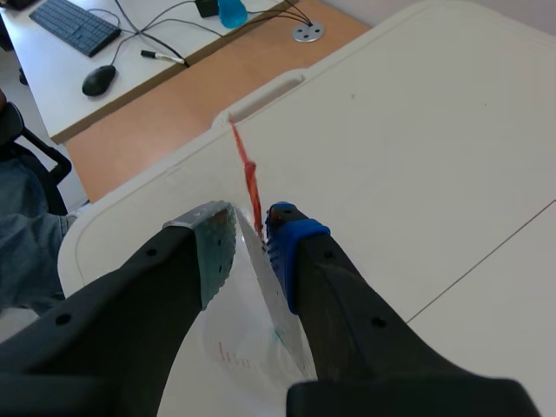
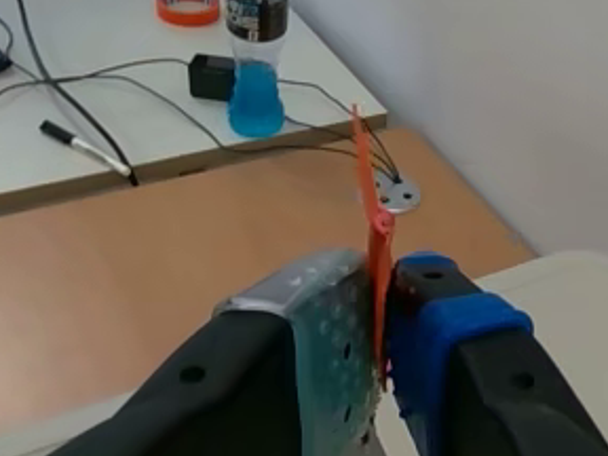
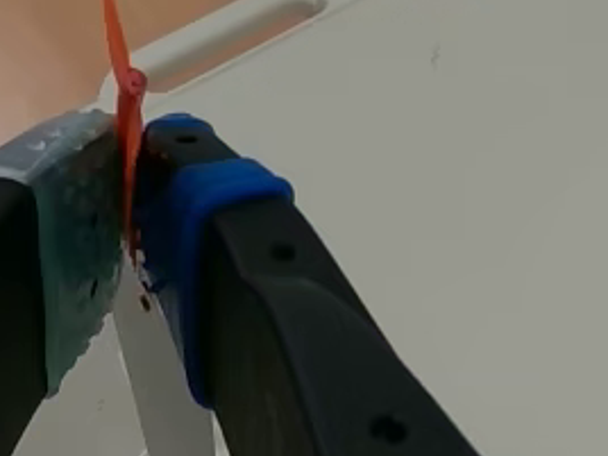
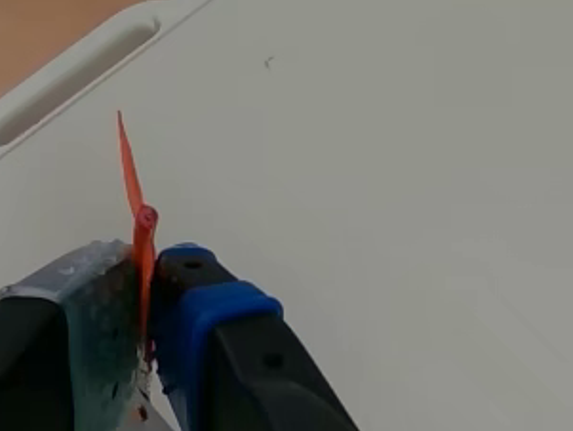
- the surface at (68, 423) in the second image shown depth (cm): 48.9
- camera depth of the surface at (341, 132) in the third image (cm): 40.1
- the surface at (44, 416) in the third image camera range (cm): 33.8
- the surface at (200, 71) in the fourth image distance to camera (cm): 35.3
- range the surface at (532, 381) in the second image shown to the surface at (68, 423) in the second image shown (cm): 43.8
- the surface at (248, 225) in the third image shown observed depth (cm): 9.8
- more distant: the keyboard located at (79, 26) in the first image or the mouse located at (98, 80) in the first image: keyboard
